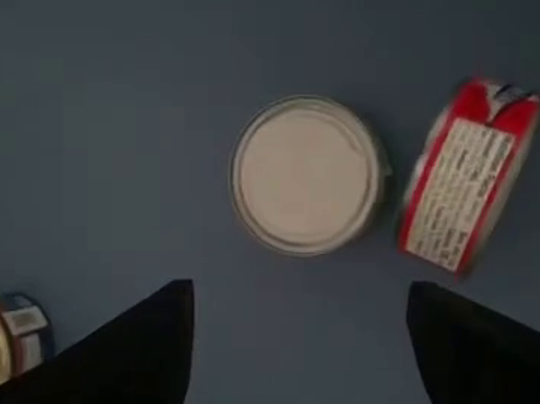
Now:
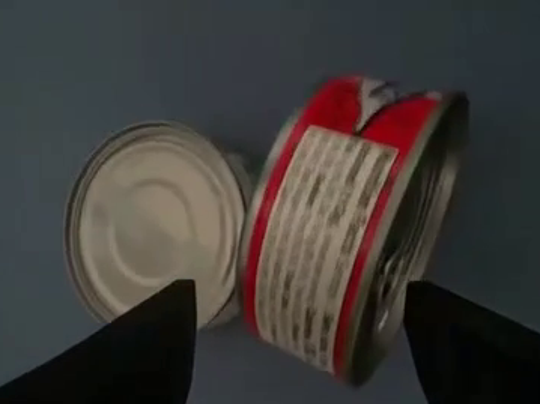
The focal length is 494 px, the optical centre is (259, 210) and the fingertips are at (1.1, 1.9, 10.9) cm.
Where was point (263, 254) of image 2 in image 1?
[424, 195]
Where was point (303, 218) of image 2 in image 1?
[453, 175]
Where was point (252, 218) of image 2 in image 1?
[417, 173]
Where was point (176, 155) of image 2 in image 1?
[323, 119]
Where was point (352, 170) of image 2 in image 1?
[486, 147]
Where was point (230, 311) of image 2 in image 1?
[362, 231]
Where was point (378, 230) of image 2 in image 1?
[502, 184]
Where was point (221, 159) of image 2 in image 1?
[359, 125]
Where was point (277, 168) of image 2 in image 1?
[436, 144]
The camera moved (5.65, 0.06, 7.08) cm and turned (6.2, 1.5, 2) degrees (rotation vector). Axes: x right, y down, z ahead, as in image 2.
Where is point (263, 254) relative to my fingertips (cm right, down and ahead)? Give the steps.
In image 1: (424, 195)
Lens distortion: small
Corrected for the turn = (424, 195) rotated by (-6.2, -1.5, -2) degrees = (410, 243)
Shift in x = 410 - 263 = 147 px
Pixels from centre = 410 - 259 = 151 px
Depth = (focal length * move right - pixels from centre * move ahead) / shift = (494 * 5.65 - 151 * 7.08) / 147 = (2791.1 - 1069.08) / 147 = 1722.02 / 147 = 11.7 cm
Right of the camera = (x - centre x) * depth / focal length = (263 - 259) * 11.7 / 494 = 0.1 cm
Down from the camera = (y - centre y) * depth / focal length = (254 - 210) * 11.7 / 494 = 1.0 cm
From the fingertips = (right, down, depth) - fingertips = (0.1, 1.0, 11.7) - (1.1, 1.9, 10.9) = (-1.0, -0.9, 0.8) cm
Would closing now pinch that exact spot? maybe
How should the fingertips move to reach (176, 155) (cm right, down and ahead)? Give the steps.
In image 1: (323, 119)
Lens distortion: small
Corrected for the turn = (323, 119) rotated by (-6.2, -1.5, -2) degrees = (307, 172)
Shift in x = 307 - 176 = 131 px
Pixels from centre = 307 - 259 = 48 px
Depth = (focal length * move right - pixels from centre * move ahead) / shift = (494 * 5.65 - 48 * 7.08) / 131 = (2791.1 - 339.84) / 131 = 2451.26 / 131 = 18.7 cm
Right of the camera = (x - centre x) * depth / focal length = (176 - 259) * 18.7 / 494 = -3.1 cm
Down from the camera = (y - centre y) * depth / focal length = (155 - 210) * 18.7 / 494 = -2.1 cm
From the fingertips = (right, down, depth) - fingertips = (-3.1, -2.1, 18.7) - (1.1, 1.9, 10.9) = (-4.2, -4.0, 7.8) cm
Would closing now pinch that exact spot? no
